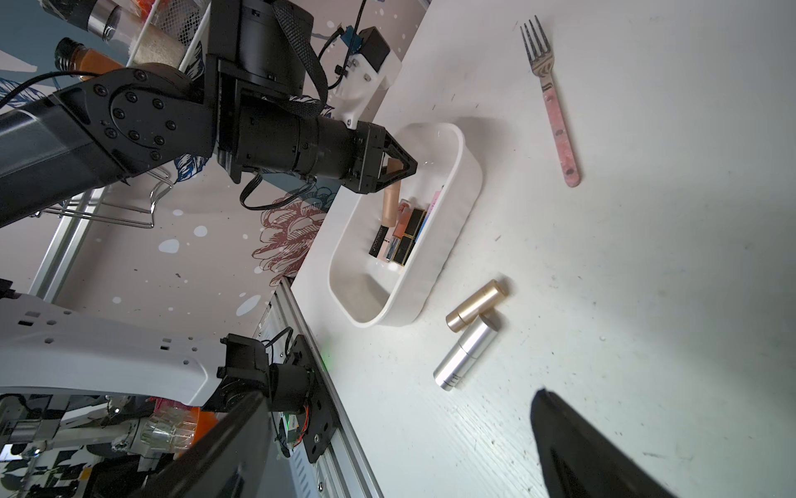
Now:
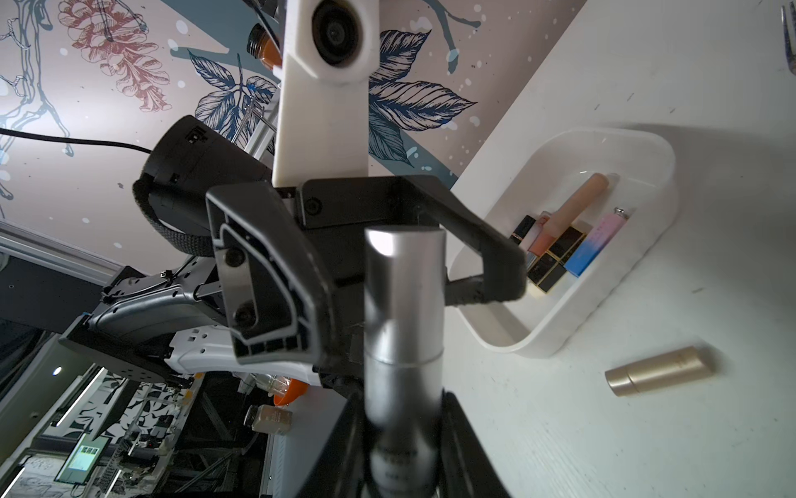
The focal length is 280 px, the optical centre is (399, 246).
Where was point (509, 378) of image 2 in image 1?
[390, 349]
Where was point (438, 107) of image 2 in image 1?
hidden
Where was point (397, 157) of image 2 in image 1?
hidden
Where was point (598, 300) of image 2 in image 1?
[440, 263]
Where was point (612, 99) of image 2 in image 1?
[442, 100]
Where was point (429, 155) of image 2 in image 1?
hidden
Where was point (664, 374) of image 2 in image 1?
[478, 306]
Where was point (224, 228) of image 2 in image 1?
moved
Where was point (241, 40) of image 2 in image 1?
[49, 57]
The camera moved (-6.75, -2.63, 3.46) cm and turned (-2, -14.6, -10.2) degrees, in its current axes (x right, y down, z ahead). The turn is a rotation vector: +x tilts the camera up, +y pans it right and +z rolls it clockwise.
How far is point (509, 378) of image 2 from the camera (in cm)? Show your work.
Same point in image 1: (390, 349)
Lens distortion: small, but non-square pixels can throw off triangulation
Estimated depth ≈ 32.3 cm
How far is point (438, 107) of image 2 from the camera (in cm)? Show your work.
Same point in image 1: hidden, so can't triangulate
Estimated depth ≈ 60.5 cm
